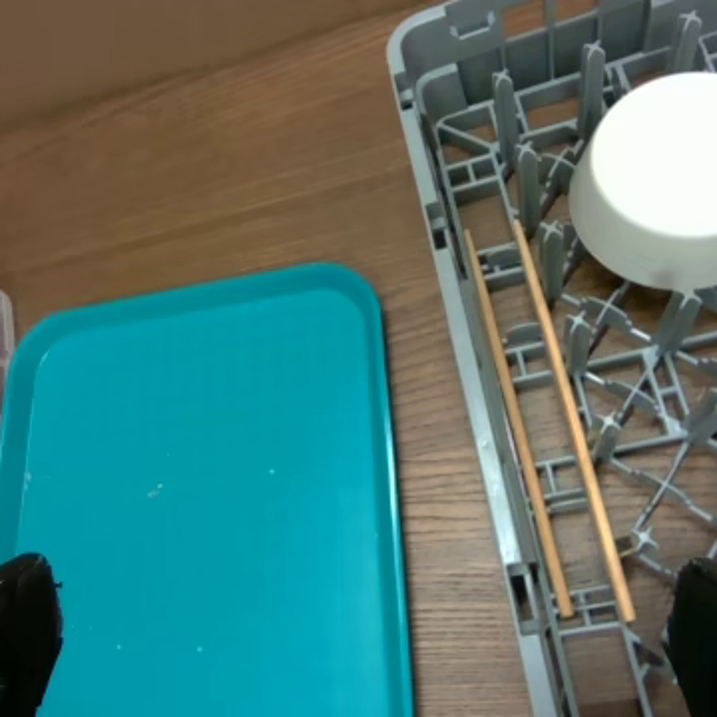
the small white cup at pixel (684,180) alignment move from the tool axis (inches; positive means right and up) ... [6.3, 0.7]
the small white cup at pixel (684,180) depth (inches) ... 12.8
